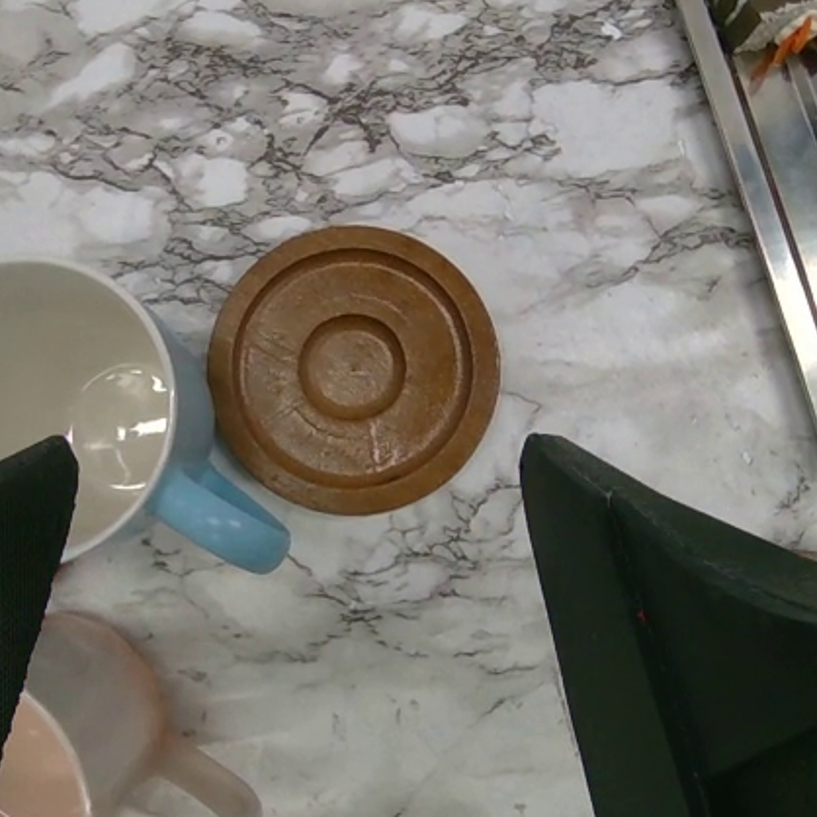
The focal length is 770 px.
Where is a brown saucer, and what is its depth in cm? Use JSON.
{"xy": [352, 366], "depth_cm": 29.2}
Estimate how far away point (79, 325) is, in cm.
25.5
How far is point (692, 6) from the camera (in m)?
0.301
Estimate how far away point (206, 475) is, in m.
0.243
